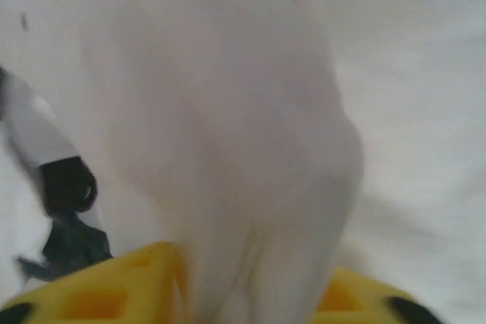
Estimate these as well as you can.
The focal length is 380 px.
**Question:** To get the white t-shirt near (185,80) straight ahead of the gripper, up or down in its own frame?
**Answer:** It's up.

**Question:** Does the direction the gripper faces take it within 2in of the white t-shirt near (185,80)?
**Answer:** yep

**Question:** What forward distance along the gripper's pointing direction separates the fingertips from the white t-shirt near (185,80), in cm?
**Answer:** 6.8cm along the approach axis.

